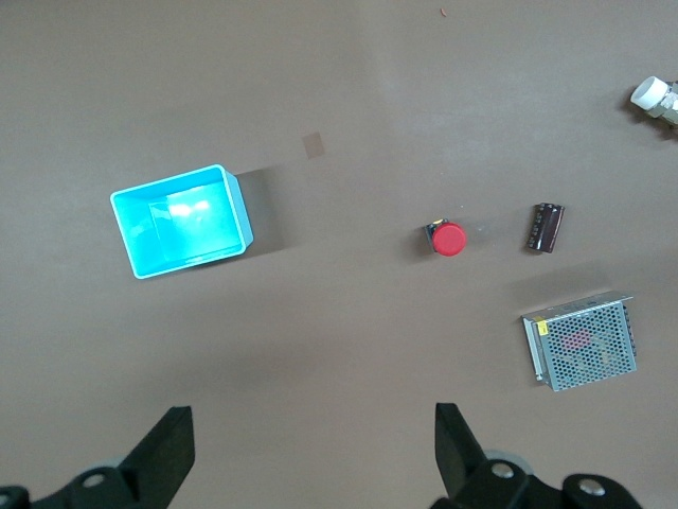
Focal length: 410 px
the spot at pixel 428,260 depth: 55.4 cm
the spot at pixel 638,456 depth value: 58.0 cm
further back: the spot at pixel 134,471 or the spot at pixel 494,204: the spot at pixel 494,204
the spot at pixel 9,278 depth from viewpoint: 58.1 cm
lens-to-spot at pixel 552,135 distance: 52.5 cm
